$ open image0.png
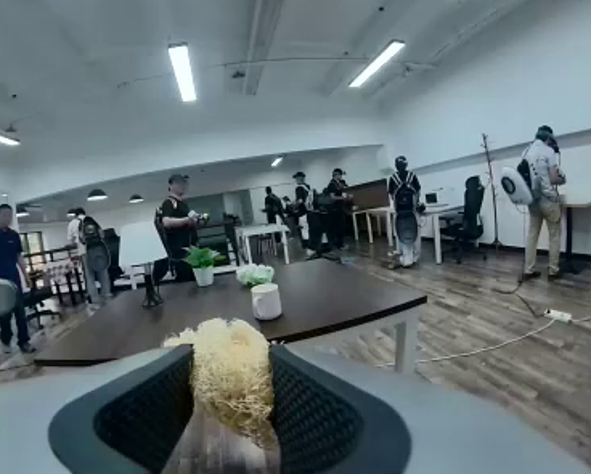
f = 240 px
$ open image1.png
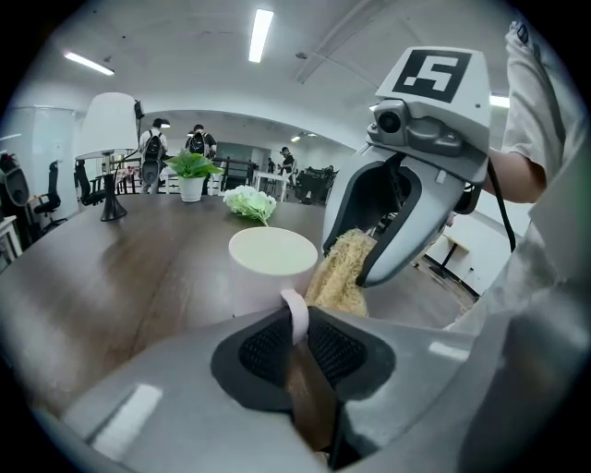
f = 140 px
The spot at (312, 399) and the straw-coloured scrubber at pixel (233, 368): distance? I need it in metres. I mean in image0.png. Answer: 0.03
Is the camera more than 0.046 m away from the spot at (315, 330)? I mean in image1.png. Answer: Yes.
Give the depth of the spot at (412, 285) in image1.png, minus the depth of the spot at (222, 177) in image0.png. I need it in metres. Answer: -4.49
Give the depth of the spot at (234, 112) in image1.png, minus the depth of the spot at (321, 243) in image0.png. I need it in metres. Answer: -1.56
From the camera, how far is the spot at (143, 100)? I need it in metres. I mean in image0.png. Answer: 3.37
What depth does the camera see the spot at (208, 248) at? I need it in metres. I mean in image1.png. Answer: 0.24
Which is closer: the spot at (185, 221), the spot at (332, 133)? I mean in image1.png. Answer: spot at (185, 221)
